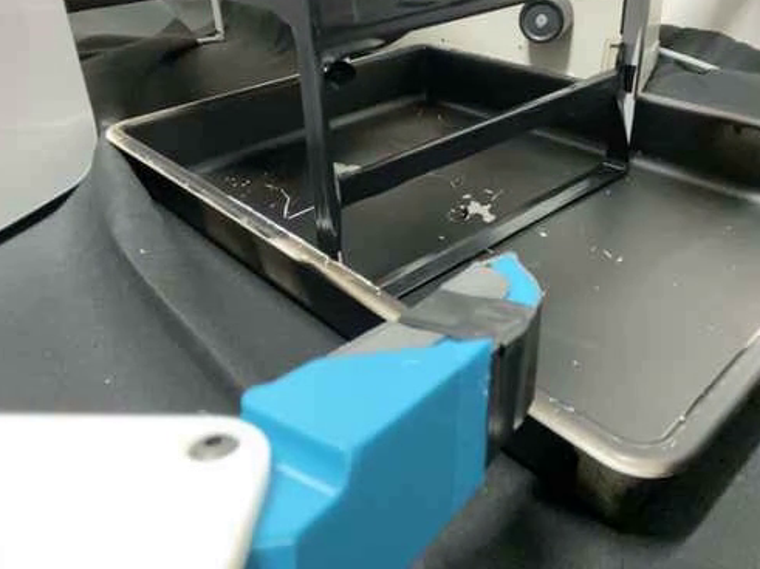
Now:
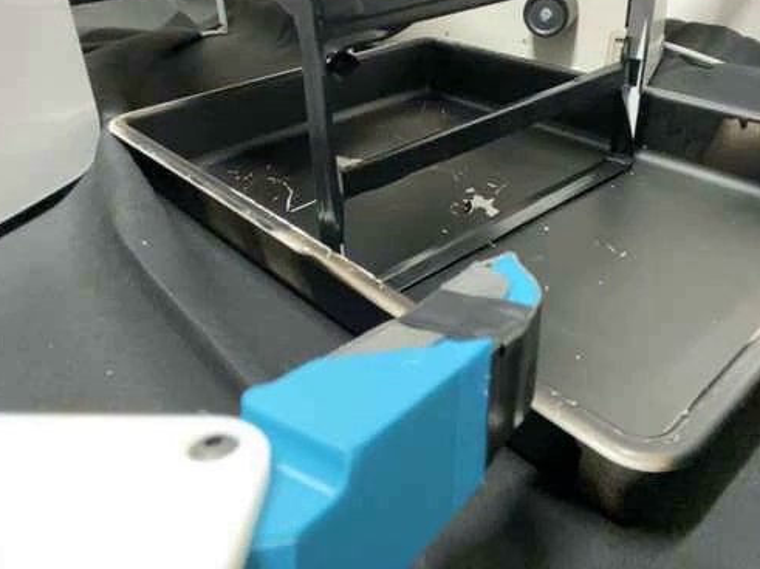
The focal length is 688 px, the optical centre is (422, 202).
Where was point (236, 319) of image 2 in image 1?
[233, 326]
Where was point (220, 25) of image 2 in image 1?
[217, 32]
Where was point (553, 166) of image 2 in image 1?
[549, 172]
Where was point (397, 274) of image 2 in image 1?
[394, 281]
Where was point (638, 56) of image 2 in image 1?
[633, 62]
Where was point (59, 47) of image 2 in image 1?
[56, 54]
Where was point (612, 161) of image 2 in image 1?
[607, 167]
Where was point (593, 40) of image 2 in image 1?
[588, 47]
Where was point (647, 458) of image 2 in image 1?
[645, 464]
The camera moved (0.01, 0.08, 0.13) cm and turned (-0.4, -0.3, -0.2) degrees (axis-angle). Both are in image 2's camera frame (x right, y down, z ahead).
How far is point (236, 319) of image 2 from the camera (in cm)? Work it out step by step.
Same point in image 1: (233, 326)
Lens distortion: small
Corrected for the turn = (233, 326) rotated by (0.4, 0.3, 0.2) degrees = (237, 320)
Parallax in x = 237 − 236 = 1 px, too small to triangulate
Depth by eye ≈ 30.0 cm
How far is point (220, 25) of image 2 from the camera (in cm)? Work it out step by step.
Same point in image 1: (217, 32)
Lens distortion: small
Corrected for the turn = (217, 32) rotated by (0.4, 0.3, 0.2) degrees = (221, 26)
Parallax in x = 221 − 220 = 1 px, too small to triangulate
Depth by eye ≈ 76.5 cm
